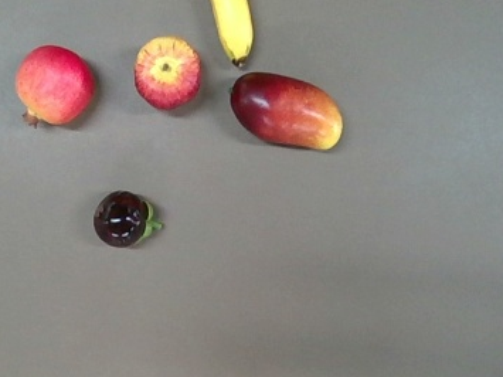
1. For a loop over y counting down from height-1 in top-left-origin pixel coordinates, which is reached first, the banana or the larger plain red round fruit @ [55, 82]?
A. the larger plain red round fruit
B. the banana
A. the larger plain red round fruit
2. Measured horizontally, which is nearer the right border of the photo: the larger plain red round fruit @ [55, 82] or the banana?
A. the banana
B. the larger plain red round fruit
A. the banana
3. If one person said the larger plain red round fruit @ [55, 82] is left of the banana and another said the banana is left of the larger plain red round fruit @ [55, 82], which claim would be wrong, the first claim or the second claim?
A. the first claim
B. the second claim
B. the second claim
